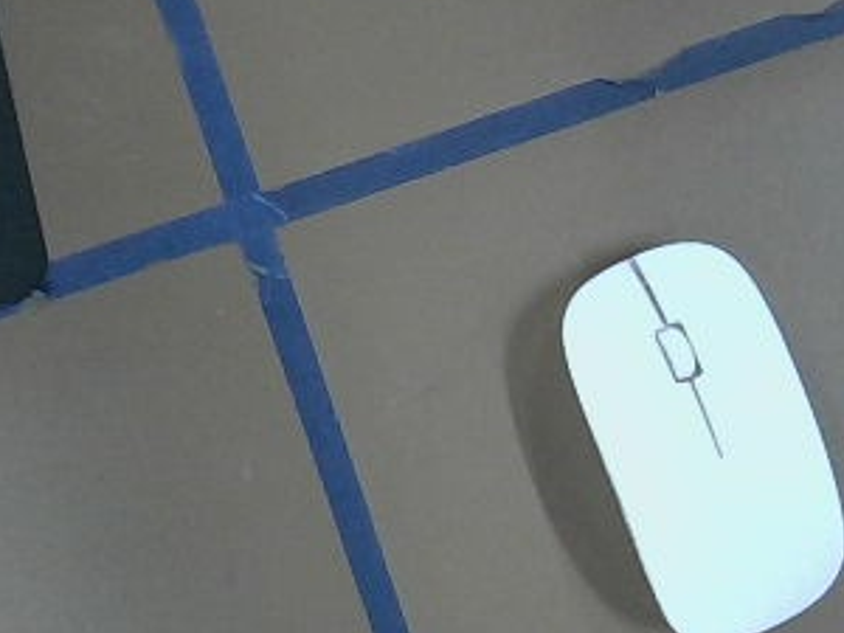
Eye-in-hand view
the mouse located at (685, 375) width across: 2 in
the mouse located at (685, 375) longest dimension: 4 in
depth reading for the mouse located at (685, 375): 14 in
